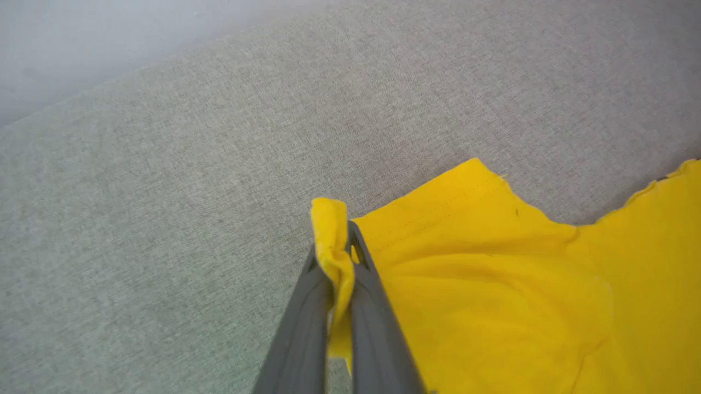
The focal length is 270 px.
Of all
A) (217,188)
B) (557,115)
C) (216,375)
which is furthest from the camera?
(557,115)

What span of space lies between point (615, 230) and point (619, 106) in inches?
3.91

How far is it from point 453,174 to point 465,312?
0.07 metres

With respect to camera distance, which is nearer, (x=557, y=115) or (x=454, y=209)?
(x=454, y=209)

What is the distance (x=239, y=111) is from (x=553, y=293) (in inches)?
7.50

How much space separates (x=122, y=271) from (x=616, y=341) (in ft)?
0.78

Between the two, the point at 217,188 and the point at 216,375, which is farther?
the point at 217,188

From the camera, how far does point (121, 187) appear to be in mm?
137

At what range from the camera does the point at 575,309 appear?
0.12 metres

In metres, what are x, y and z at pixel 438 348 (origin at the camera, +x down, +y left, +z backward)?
(0.071, -0.040, -0.119)

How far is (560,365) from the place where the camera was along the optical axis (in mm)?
117

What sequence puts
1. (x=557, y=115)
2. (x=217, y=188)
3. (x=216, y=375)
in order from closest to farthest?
(x=216, y=375) < (x=217, y=188) < (x=557, y=115)

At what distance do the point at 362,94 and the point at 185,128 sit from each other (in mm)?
104

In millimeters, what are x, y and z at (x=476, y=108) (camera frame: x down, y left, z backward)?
(-51, -81, -170)

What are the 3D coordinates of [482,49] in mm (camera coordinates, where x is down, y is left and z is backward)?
(-99, -95, -190)

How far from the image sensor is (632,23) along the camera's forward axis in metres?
0.22

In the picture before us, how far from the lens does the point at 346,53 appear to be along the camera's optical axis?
0.18m

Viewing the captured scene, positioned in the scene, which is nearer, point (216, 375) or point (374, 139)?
point (216, 375)

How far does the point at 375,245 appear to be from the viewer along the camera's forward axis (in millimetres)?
132

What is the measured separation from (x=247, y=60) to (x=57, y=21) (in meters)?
0.17

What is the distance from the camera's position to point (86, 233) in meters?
0.13

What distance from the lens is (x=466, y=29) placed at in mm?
197

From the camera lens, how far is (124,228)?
5.09 inches
